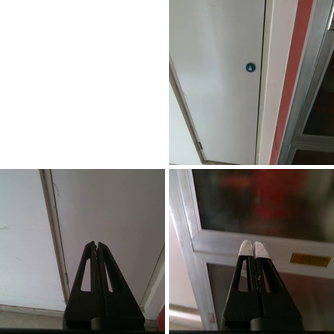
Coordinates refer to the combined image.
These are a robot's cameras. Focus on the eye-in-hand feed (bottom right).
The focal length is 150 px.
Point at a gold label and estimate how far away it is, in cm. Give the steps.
Position in the image: (310, 259)
Opposite edges: (290, 257), (329, 262)
Span in the image = √((329 - 290)² + (262 - 257)²) = 39 px
Real span ≈ 8.8 cm
Depth = focal length × real span / span in the image = 150 × 8.8 / 39 = 33.8 cm
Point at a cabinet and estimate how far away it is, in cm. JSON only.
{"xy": [189, 237], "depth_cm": 39.3}
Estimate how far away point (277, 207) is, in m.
0.301
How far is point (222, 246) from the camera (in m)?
0.387
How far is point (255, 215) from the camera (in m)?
0.320
